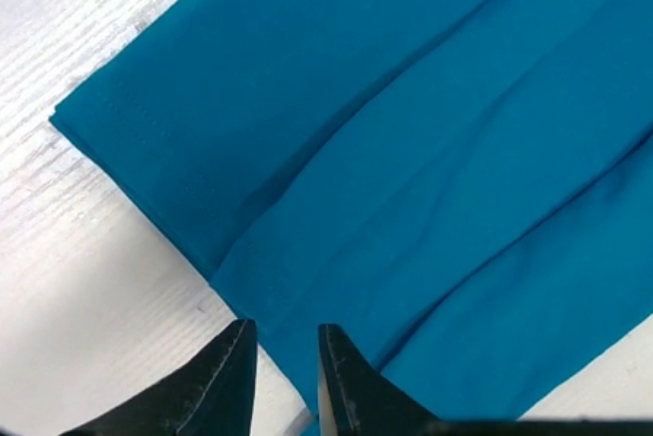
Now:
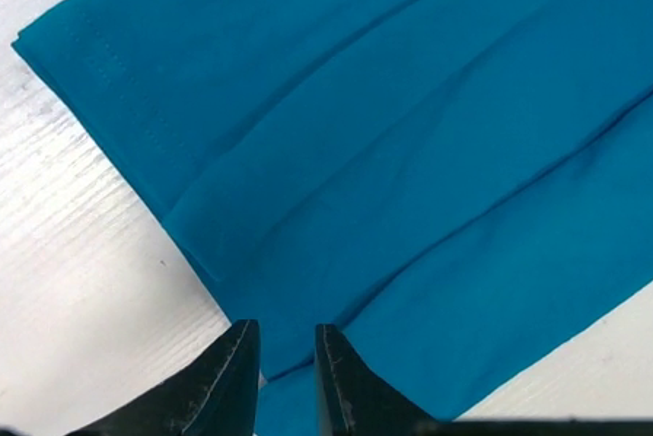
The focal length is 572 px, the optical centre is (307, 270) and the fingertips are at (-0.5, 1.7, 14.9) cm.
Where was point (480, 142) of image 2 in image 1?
[511, 171]
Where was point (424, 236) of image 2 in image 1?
[461, 267]
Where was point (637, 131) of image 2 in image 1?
out of view
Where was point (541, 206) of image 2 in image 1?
[572, 229]
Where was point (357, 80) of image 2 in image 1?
[392, 123]
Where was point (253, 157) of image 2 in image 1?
[295, 209]
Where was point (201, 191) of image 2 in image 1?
[245, 245]
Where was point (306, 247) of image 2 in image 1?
[349, 287]
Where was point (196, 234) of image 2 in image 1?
[245, 291]
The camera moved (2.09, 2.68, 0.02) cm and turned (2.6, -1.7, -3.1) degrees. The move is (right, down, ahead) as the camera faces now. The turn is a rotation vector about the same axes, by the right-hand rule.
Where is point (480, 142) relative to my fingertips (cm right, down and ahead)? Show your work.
Same point in image 1: (511, 171)
Lens distortion: small
Corrected for the turn = (511, 171) rotated by (-2.6, 1.7, 3.1) degrees = (533, 208)
Parallax in y = 208 − 142 = 66 px
Pixels from centre = 208 − 270 = -62 px
Depth = (focal length × move down − pixels from centre × move ahead) / parallax = (572 × 2.68 − (-62) × 0.02) / 66 = (1532.96 − (-1.24)) / 66 = 1534.2 / 66 = 23.2 cm
Right of the camera = (x − centre x) × depth / focal length = (480 − 307) × 23.2 / 572 = 7.0 cm
Down from the camera = (y − centre y) × depth / focal length = (142 − 270) × 23.2 / 572 = -5.2 cm
From the fingertips = (right, down, depth) − fingertips = (7.0, -5.2, 23.2) − (-0.5, 1.7, 14.9) = (7.5, -6.9, 8.3) cm
Between the fingers? no
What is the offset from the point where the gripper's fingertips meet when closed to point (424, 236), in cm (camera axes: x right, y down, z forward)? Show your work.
Same point in image 1: (461, 267)
Lens distortion: small
Corrected for the turn = (461, 267) rotated by (-2.6, 1.7, 3.1) degrees = (479, 302)
Parallax in y = 302 − 236 = 66 px
Pixels from centre = 302 − 270 = 32 px
Depth = (focal length × move down − pixels from centre × move ahead) / parallax = (572 × 2.68 − 32 × 0.02) / 66 = (1532.96 − 0.64) / 66 = 1532.32 / 66 = 23.2 cm
Right of the camera = (x − centre x) × depth / focal length = (424 − 307) × 23.2 / 572 = 4.7 cm
Down from the camera = (y − centre y) × depth / focal length = (236 − 270) × 23.2 / 572 = -1.4 cm
From the fingertips = (right, down, depth) − fingertips = (4.7, -1.4, 23.2) − (-0.5, 1.7, 14.9) = (5.2, -3.1, 8.3) cm
Between the fingers? no
